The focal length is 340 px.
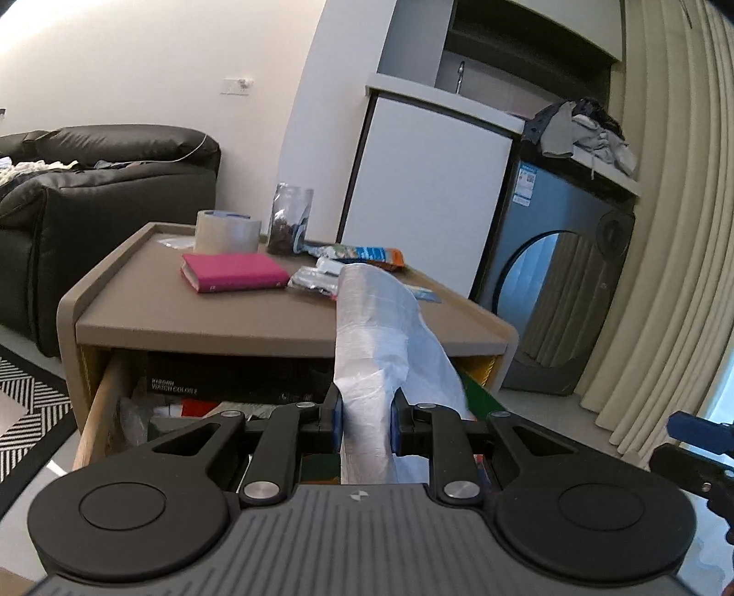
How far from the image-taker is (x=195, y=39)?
125.1 centimetres

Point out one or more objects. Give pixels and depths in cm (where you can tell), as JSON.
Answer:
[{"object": "white plastic bag", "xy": [381, 330], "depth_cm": 13.6}, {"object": "black watch box", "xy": [220, 383], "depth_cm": 27.4}, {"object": "glass jar", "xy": [290, 220]}, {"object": "tape roll", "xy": [227, 232], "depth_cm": 40.0}, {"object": "black sofa", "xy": [101, 184], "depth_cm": 65.9}, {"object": "pink book", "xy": [234, 271], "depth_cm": 32.0}]

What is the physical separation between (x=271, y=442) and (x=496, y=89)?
1.831 metres

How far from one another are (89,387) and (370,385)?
24.0 centimetres

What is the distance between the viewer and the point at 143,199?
2.692 feet

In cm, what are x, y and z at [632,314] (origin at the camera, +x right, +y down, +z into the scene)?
(102.3, 2.7, 99.9)

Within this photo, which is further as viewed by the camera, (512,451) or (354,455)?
(354,455)

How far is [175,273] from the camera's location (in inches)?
12.56

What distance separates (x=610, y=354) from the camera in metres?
1.080

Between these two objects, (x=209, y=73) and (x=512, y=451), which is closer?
(x=512, y=451)

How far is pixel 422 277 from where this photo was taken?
0.529m

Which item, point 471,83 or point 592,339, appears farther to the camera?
point 471,83

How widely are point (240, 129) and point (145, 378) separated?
5.133 ft

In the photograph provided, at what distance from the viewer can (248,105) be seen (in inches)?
55.61

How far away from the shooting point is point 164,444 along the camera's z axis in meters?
0.075

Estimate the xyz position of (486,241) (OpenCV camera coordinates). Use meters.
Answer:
(0.407, -0.216, 1.055)

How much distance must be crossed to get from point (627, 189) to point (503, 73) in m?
0.871

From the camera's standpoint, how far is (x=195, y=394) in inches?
10.39
